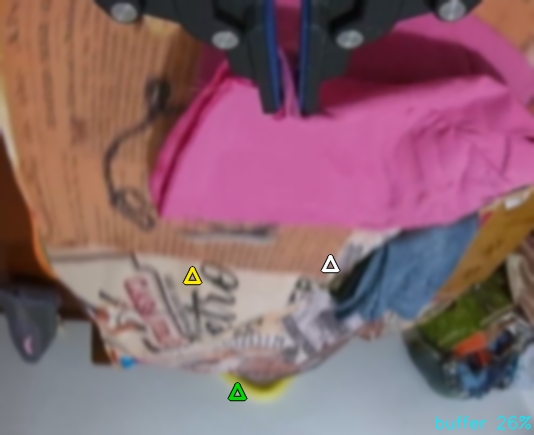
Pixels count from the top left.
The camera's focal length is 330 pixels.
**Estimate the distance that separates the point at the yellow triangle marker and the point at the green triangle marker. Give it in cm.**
About 128.2 centimeters.

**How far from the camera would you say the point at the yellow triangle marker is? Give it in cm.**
About 44.7 centimeters.

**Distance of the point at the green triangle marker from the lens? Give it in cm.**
Roughly 145.9 centimeters.

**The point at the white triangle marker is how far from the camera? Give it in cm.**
The depth is 46.1 centimeters.

